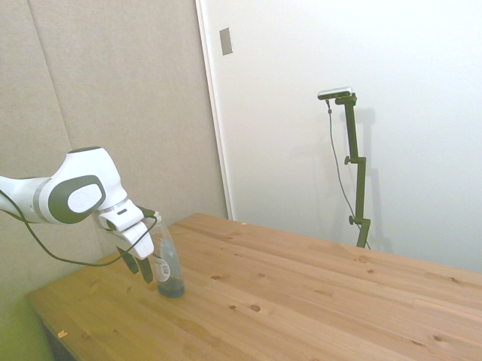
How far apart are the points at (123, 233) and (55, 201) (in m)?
0.146
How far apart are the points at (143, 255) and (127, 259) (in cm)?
14.6
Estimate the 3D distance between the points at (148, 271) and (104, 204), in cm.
19.9
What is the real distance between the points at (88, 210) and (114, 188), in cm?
8.8
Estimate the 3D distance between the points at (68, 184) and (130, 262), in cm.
30.1
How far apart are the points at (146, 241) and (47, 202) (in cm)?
20.5
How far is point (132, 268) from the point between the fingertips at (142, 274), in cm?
3.8
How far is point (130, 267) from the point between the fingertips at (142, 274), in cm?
4.0
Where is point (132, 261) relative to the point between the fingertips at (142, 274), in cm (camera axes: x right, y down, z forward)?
-3.0, -3.1, 1.5
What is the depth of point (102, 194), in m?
0.602
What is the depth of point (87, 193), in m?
0.572
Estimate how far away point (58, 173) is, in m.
0.573
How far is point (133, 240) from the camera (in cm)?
62.6
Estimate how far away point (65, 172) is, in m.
0.568
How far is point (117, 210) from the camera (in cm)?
64.7
